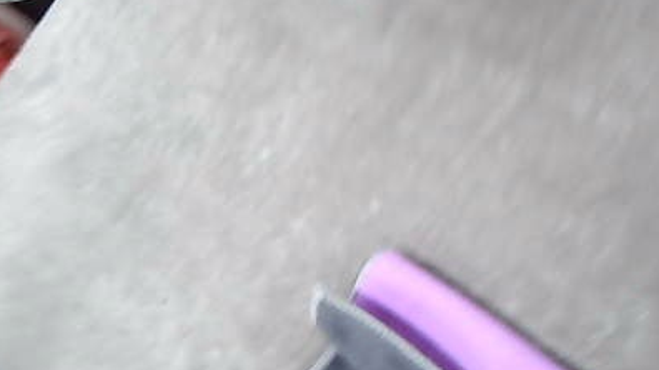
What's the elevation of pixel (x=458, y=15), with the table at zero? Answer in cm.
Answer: ~0.0 cm
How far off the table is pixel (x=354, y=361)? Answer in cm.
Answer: ~1.9 cm
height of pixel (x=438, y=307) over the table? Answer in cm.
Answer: ~1.8 cm
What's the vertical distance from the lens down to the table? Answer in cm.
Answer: ~36.9 cm
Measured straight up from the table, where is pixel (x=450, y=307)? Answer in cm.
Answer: ~1.7 cm
